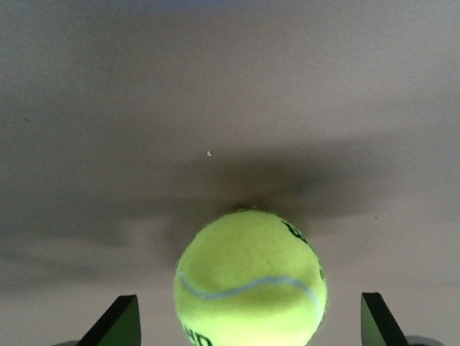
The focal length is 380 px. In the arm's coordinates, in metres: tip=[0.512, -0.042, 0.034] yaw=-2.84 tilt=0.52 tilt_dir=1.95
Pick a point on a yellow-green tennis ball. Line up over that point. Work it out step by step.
Yellow-green tennis ball: pixel (250, 292)
Spot straight below the gripper: (250, 300)
Offset right in the image ~ 0.000 m
Offset up in the image ~ 0.024 m
Image right, in the arm's axes = (cos(yaw), sin(yaw)) = (cos(-2.84), sin(-2.84)) = (-0.955, -0.297)
Image up, in the arm's axes = (-sin(yaw), cos(yaw)) = (0.297, -0.955)
Move = offset right * image right + offset up * image up = 0.000 * (-0.955, -0.297) + 0.024 * (0.297, -0.955) = (0.007, -0.023) m
New position = tip + move = (0.512, -0.042) + (0.007, -0.023) = (0.519, -0.065) m
Length of the move = sqrt(0.007**2 + (-0.023)**2) = 0.024 m
Lined up already (within 0.02 m)? 0.024 >= 0.02, so no
